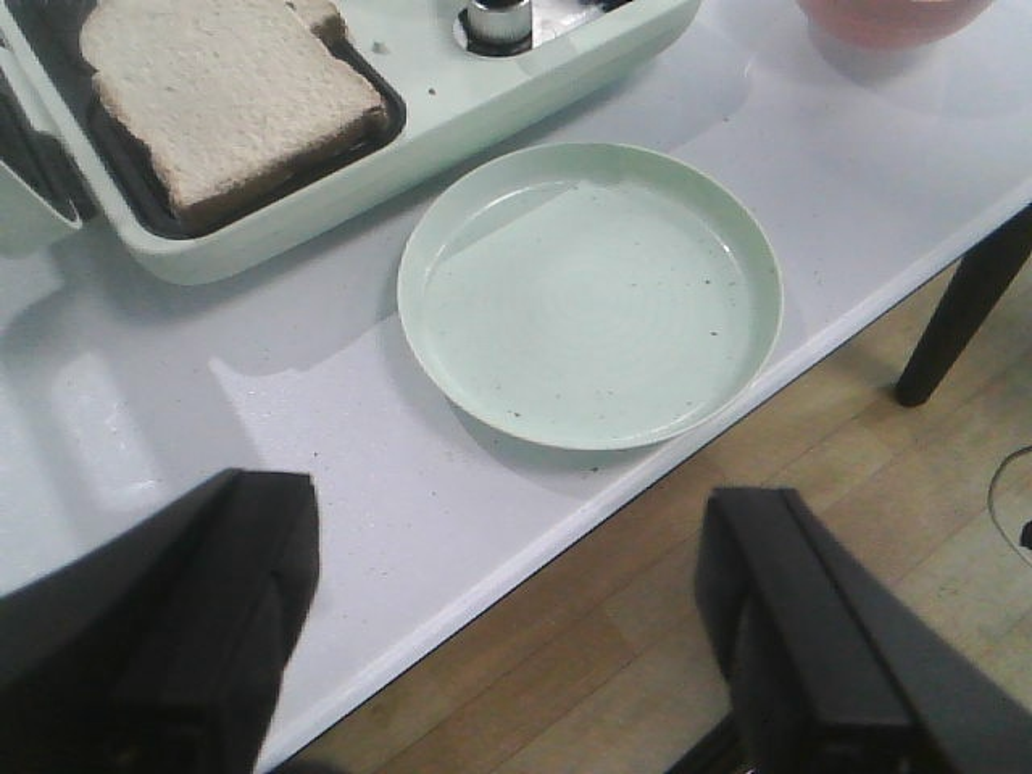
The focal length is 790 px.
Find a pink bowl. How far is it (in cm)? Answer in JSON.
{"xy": [905, 24], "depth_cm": 44.7}
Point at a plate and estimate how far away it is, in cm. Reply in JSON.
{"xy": [589, 289], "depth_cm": 39.9}
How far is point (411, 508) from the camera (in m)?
0.345
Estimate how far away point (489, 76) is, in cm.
40.6
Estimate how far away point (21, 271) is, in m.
0.421
